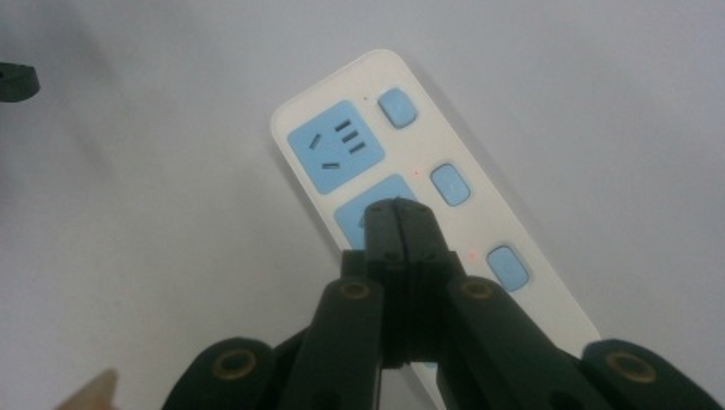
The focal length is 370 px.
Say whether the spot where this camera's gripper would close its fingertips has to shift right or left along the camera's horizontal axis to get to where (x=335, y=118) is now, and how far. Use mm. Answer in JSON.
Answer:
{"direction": "left", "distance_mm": 21}

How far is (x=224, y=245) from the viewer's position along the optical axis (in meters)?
0.195

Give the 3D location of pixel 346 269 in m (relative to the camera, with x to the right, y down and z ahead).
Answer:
(-0.004, 0.015, 0.089)

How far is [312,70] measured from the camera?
20.6cm

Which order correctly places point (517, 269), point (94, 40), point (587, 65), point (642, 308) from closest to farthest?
1. point (517, 269)
2. point (642, 308)
3. point (587, 65)
4. point (94, 40)

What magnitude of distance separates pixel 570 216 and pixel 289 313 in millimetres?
148

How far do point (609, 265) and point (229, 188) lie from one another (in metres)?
0.196

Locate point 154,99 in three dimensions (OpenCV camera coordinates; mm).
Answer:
(-118, -60, 211)

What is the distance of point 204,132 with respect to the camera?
20.6 cm

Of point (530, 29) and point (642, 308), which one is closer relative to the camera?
point (642, 308)

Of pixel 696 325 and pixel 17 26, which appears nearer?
pixel 696 325

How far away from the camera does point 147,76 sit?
21.4 cm

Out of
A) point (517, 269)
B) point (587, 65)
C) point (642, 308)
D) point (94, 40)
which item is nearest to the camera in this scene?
point (517, 269)

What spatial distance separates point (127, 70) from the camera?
21.5cm

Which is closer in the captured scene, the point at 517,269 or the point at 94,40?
the point at 517,269

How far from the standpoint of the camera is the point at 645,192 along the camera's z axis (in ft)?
0.602

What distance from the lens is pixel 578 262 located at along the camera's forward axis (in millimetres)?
181

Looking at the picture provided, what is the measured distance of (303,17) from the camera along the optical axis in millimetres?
211

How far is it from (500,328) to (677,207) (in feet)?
0.587

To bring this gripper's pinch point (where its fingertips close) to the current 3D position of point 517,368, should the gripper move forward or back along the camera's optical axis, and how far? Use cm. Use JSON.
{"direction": "back", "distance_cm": 6.0}

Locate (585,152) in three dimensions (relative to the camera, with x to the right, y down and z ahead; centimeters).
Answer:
(11.4, -2.7, 18.9)

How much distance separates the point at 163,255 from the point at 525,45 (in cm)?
22.4

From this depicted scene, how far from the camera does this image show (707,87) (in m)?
0.189

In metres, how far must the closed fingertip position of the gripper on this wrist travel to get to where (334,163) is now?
0.063

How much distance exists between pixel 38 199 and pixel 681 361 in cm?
33.7

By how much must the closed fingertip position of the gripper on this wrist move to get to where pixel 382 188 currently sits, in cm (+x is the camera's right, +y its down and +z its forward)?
(0.0, -1.3, 5.0)

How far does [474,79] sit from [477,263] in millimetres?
103
